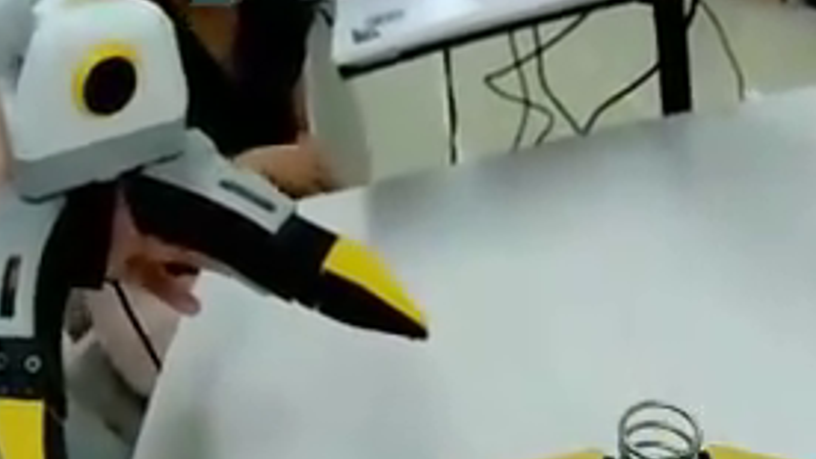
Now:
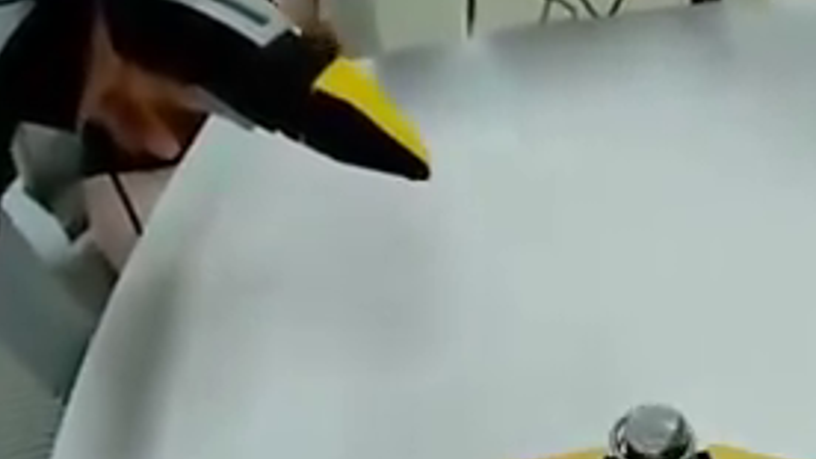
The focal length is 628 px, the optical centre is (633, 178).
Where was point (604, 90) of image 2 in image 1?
[577, 219]
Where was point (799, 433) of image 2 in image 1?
out of view
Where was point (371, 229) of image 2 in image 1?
[372, 370]
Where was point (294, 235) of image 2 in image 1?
[303, 375]
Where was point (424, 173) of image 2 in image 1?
[423, 334]
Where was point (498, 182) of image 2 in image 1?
[482, 321]
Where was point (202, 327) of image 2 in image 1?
out of view
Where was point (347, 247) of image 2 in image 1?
[352, 387]
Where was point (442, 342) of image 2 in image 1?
out of view
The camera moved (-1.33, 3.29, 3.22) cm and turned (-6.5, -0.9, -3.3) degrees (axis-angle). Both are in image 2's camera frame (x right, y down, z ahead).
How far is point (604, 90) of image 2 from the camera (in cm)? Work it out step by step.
Match in image 1: (577, 219)
Lens distortion: small
Without the rotation = (577, 219) rotated by (6.5, 0.9, 3.3) degrees = (587, 145)
Parallax in y = 145 − 90 = 55 px
Pixels from centre = 145 − 178 = -33 px
Depth = (focal length × move down − pixels from centre × move ahead) ÷ parallax = (628 × 3.29 − (-33) × 3.22) ÷ 55 = (2066.12 − (-106.26)) ÷ 55 = 2172.38 ÷ 55 = 39.5 cm
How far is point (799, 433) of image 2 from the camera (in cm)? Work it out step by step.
Match in image 1: out of view, so can't triangulate
Depth ≈ 16.7 cm
